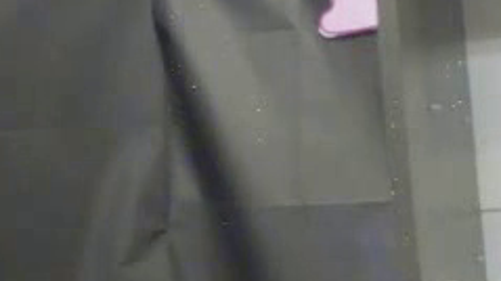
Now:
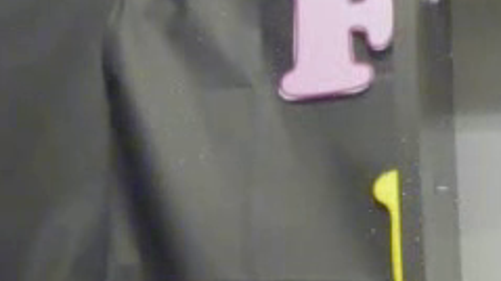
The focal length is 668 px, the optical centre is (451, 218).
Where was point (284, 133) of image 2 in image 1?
[326, 68]
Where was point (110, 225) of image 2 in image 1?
[170, 164]
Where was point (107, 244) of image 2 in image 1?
[169, 181]
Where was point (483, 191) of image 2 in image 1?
[493, 110]
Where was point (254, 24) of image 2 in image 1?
out of view
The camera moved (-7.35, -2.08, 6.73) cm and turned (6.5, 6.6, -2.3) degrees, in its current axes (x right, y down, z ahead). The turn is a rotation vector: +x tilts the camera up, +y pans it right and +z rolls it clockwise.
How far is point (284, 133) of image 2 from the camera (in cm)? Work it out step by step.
In image 1: (326, 68)
Lens distortion: too large to triangulate
Depth ≈ 119.5 cm
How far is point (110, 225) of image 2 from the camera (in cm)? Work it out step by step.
In image 1: (170, 164)
Lens distortion: too large to triangulate
Depth ≈ 112.3 cm
